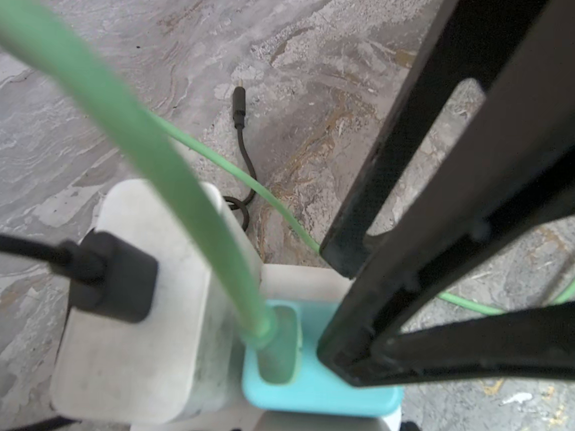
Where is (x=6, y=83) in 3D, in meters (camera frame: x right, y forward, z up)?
(-0.179, 0.247, 0.078)

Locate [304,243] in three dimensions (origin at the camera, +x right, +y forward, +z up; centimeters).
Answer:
(0.9, 17.5, -1.4)

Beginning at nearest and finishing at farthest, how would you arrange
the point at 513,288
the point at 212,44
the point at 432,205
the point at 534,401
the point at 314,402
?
the point at 432,205 < the point at 314,402 < the point at 534,401 < the point at 513,288 < the point at 212,44

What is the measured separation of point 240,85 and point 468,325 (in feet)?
0.639

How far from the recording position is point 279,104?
214mm

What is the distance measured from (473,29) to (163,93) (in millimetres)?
194

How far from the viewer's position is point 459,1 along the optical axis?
74mm

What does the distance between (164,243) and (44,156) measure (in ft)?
0.587

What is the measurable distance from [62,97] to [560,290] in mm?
303

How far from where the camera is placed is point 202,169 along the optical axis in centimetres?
20.2

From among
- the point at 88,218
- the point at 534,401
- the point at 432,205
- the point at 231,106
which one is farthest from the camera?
the point at 231,106

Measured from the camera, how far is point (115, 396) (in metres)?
0.072

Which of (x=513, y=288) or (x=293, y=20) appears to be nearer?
(x=513, y=288)

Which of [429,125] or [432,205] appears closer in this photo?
[432,205]

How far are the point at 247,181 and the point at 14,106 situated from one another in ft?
0.538

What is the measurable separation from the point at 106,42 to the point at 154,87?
5.3 cm

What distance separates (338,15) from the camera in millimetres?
238

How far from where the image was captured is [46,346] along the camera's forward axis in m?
0.171

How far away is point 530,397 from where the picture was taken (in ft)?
0.433

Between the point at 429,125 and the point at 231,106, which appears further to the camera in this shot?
the point at 231,106

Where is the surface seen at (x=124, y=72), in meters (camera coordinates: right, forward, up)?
(-0.103, 0.239, 0.085)

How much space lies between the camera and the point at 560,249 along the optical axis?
155 mm

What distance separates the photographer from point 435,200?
5.0 centimetres
